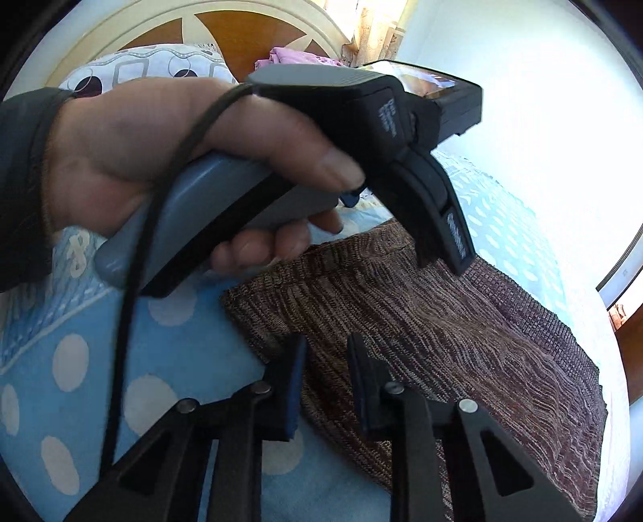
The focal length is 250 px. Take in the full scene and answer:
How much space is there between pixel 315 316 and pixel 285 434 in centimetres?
7.4

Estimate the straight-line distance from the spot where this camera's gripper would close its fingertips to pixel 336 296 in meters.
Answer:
0.030

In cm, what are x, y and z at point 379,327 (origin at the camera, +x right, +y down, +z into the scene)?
(3.2, 2.9, 13.9)

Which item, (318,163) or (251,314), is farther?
(251,314)

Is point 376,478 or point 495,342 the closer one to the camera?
point 376,478

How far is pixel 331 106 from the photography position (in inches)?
2.38

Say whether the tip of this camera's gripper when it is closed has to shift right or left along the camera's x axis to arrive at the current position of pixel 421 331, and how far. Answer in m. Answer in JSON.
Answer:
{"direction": "right", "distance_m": 0.059}

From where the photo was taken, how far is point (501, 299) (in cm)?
18.8

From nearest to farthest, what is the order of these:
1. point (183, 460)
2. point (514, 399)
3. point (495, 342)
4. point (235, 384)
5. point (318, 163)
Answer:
point (183, 460) < point (318, 163) < point (235, 384) < point (514, 399) < point (495, 342)

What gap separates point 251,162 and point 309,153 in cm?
2.2

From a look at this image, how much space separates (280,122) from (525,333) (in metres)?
0.246

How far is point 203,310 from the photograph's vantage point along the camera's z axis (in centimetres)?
11.8

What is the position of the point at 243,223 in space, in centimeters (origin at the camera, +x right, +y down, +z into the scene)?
(-3.2, -2.1, 9.4)

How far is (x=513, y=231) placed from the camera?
0.420 meters

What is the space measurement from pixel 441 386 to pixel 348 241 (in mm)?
112

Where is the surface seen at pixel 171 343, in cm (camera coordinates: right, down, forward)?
(-7.4, 3.2, 10.0)

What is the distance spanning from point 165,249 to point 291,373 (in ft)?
0.218

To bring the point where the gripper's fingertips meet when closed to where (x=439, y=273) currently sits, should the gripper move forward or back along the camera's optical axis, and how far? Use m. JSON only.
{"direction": "forward", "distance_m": 0.065}

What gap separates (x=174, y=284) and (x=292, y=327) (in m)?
0.062

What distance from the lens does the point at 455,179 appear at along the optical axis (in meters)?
0.497

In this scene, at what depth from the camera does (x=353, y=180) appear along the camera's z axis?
76mm

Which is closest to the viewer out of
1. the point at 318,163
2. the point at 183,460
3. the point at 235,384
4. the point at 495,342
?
the point at 183,460

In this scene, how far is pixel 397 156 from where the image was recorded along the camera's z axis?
8.0 cm

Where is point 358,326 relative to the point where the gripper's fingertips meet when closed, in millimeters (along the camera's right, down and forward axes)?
(18, -8, 7)

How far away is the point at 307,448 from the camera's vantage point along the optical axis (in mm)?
89

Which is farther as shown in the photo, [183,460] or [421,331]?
[421,331]

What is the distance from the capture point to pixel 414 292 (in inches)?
6.63
